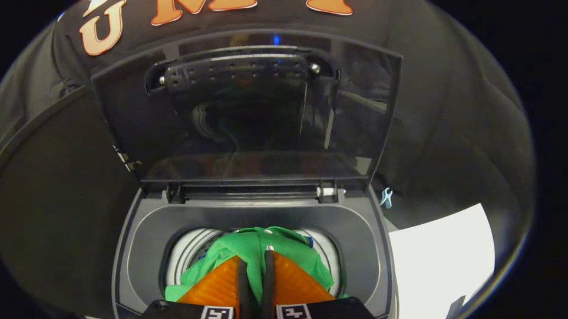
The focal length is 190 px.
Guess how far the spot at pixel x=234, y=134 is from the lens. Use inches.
9.3
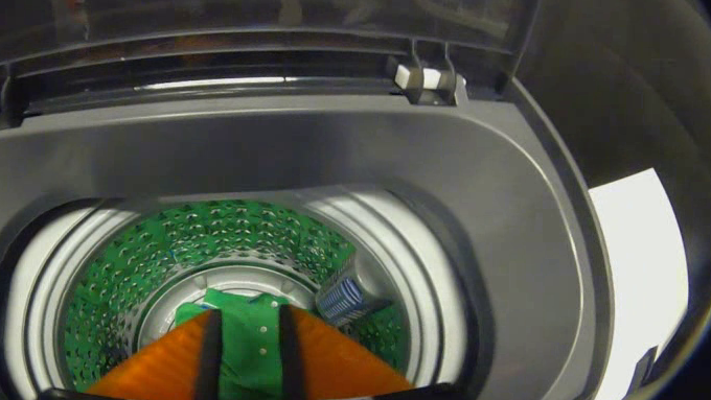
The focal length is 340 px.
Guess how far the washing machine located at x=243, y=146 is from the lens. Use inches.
5.0
